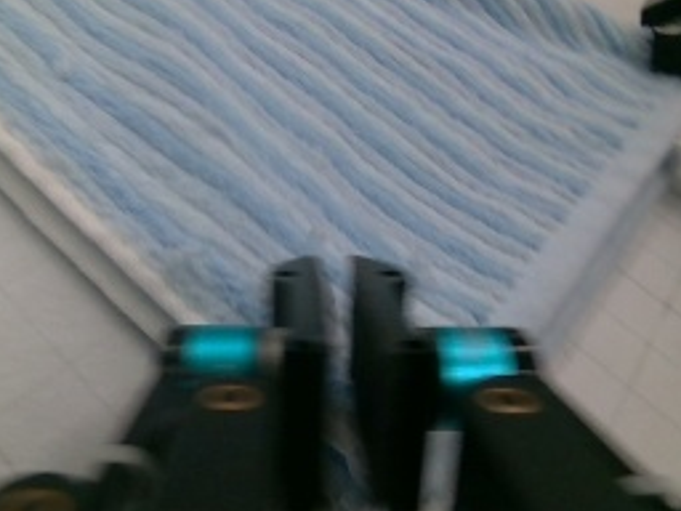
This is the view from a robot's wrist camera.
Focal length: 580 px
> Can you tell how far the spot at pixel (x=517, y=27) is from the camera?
Somewhere near 264 millimeters.
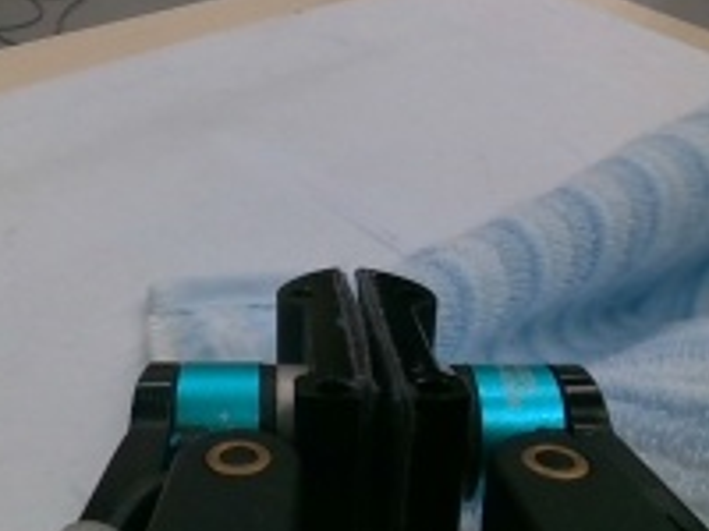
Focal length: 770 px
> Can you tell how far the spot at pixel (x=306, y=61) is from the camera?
Somewhere near 397 millimeters.
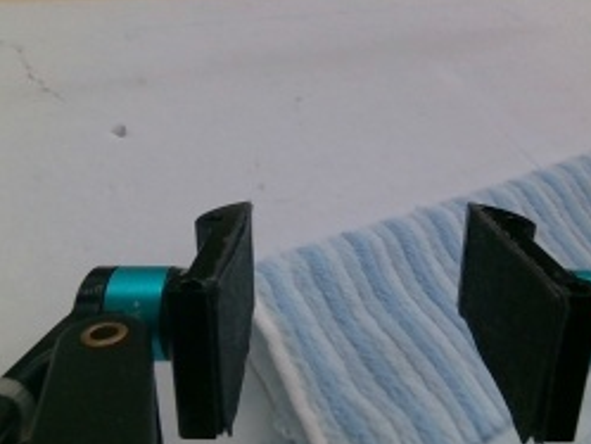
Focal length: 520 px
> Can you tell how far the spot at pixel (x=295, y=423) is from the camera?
Somewhere near 146 millimeters.
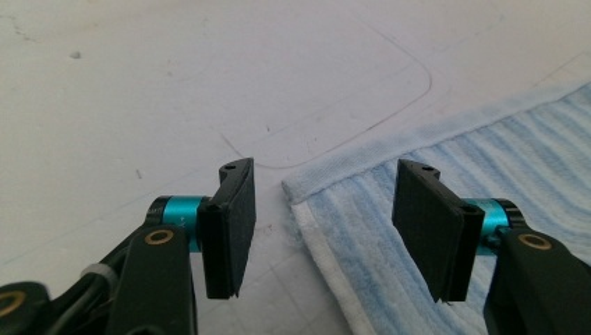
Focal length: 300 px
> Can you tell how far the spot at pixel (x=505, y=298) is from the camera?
Somewhere near 65 millimeters.
